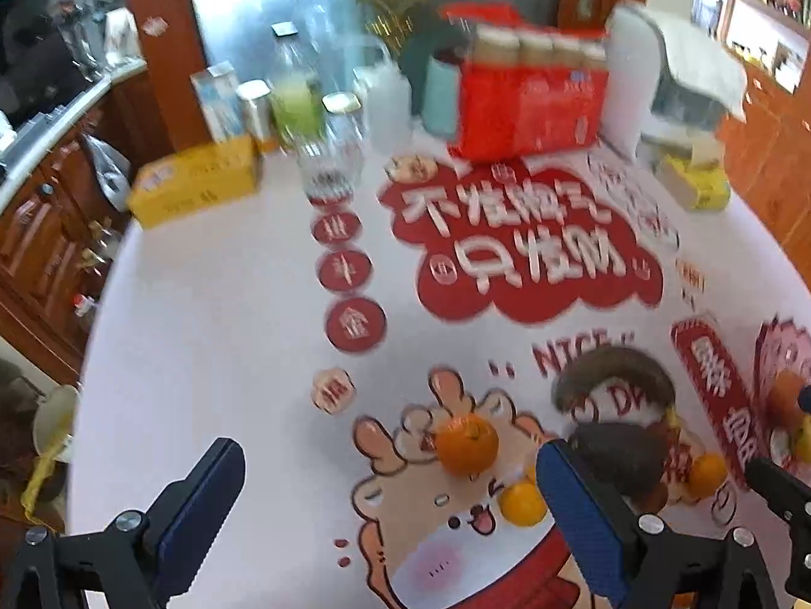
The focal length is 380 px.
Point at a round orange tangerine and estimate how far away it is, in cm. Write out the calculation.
Pixel: (467, 442)
Endpoints: (435, 452), (498, 438)
Size in pixels = √((498 - 435)² + (452 - 438)²) = 65 px
Actual size ≈ 4.4 cm
Distance from the camera = focal length · actual size / size in pixels = 380 · 4.4 / 65 = 25.7 cm
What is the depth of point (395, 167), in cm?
47.1
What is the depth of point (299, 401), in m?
0.30
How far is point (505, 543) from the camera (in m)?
0.23
